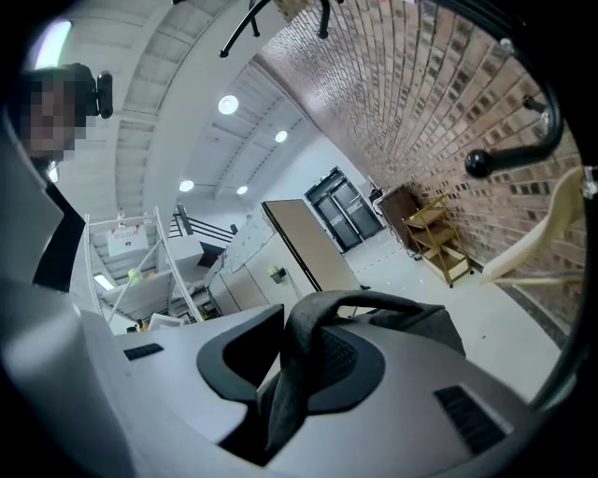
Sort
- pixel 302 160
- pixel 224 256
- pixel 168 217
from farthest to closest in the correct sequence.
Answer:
pixel 302 160 → pixel 224 256 → pixel 168 217

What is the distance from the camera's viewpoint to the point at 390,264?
6.925ft

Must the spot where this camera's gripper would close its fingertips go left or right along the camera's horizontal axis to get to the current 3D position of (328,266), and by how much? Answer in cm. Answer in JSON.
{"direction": "right", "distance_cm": 38.2}

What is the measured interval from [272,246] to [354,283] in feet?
4.16

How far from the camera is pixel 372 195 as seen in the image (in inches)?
122.58

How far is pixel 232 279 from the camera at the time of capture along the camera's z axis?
218.0 cm

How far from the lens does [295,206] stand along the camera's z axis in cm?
192.3

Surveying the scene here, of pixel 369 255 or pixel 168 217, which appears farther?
pixel 369 255

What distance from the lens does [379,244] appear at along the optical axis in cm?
340.5

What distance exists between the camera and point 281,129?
4.58 metres

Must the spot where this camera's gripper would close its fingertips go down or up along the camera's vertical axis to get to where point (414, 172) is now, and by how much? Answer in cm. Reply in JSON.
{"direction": "up", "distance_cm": 69.8}

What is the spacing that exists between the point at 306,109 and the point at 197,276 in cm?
569.9

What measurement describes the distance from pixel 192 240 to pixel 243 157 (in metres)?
3.64

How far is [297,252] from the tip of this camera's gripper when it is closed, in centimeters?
136.4

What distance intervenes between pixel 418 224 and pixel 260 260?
67.67 inches

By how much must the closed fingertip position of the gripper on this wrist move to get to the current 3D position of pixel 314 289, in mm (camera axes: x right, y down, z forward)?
(179, 488, 1296)

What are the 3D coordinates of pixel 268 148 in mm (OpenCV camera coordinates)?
(-1175, -3583, 5097)

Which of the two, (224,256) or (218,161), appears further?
(218,161)

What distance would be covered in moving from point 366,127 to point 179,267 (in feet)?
14.61

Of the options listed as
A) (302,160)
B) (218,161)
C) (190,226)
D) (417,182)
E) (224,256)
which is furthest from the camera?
(302,160)

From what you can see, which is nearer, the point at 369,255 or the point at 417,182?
the point at 417,182

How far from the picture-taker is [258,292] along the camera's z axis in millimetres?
1891

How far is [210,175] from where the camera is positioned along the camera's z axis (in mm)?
4565

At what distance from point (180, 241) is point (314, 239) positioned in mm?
3123

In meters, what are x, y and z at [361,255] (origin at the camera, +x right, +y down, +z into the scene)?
(1.695, 0.477, 3.580)

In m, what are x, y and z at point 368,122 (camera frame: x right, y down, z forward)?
(0.762, -1.239, 1.179)

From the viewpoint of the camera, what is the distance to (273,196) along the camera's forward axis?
5863 mm
